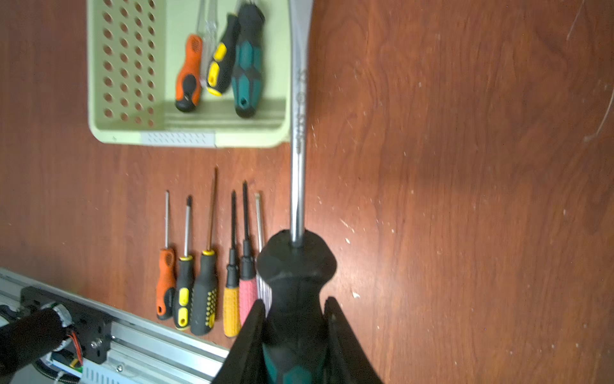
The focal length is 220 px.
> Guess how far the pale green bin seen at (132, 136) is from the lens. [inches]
The camera is 7.7 in from the pale green bin seen at (132, 136).
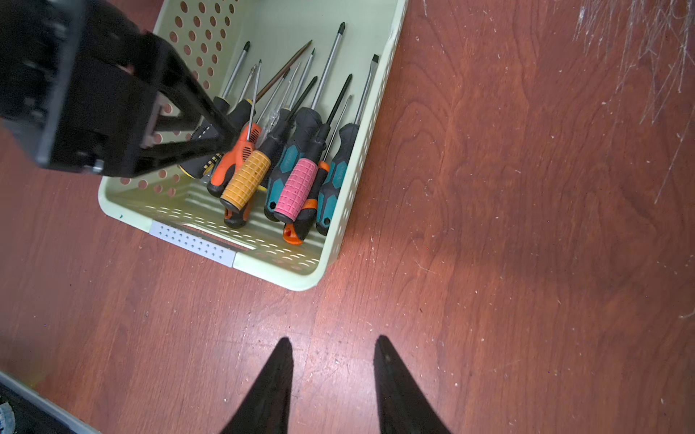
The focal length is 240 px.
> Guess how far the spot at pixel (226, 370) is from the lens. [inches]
The camera is 9.8 in from the spot at pixel (226, 370).
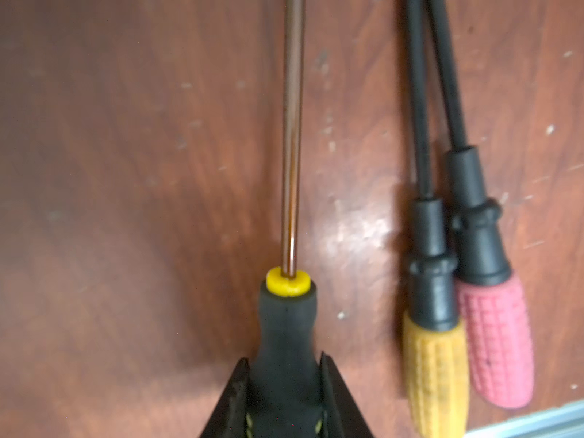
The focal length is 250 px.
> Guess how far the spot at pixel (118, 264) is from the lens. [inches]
The camera is 3.2 in from the spot at pixel (118, 264).
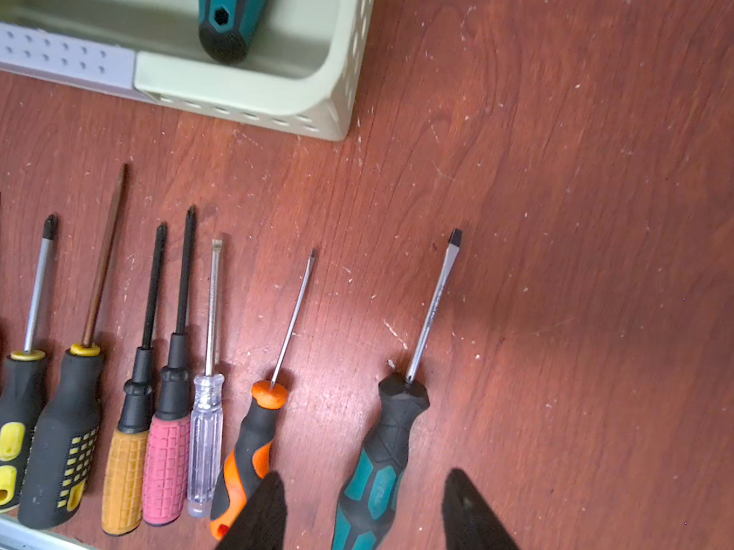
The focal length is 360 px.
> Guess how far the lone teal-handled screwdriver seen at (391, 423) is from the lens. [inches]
The camera is 7.1 in from the lone teal-handled screwdriver seen at (391, 423).
